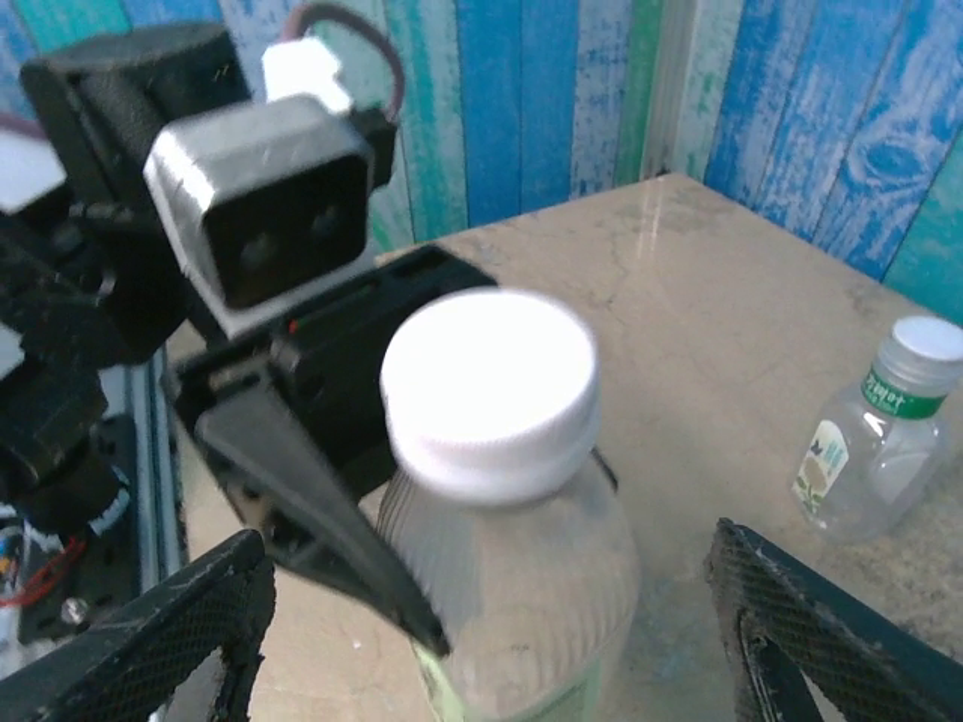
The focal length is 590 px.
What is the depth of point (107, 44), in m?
0.196
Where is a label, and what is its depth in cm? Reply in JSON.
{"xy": [828, 455], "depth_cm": 37.5}
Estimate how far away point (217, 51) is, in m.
0.194
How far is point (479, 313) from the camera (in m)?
0.114
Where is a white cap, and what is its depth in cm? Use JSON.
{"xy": [489, 372], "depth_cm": 10.2}
